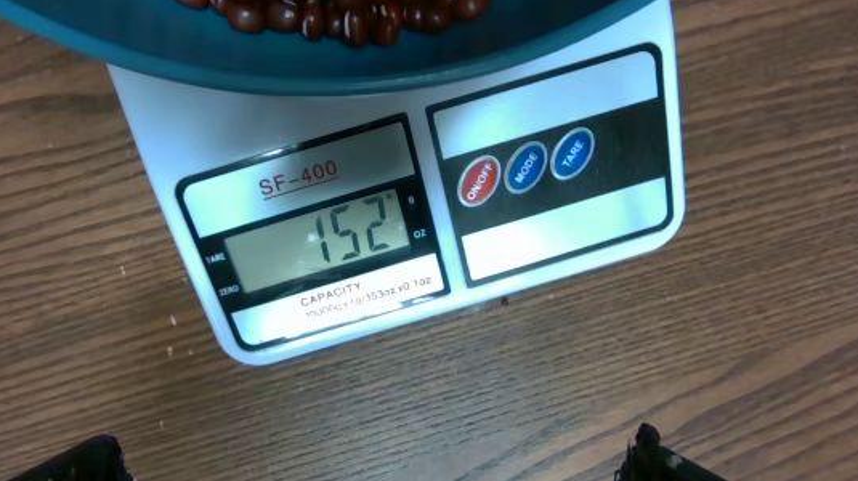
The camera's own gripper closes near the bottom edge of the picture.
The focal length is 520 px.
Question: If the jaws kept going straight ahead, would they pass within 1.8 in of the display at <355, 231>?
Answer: Yes

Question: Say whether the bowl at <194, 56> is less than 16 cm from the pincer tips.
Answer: Yes

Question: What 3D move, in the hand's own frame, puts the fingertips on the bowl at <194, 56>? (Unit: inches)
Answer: 1.0 in to the left, 2.7 in up, 0.3 in forward

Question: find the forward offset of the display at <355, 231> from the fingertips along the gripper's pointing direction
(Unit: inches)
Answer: 3.0 in

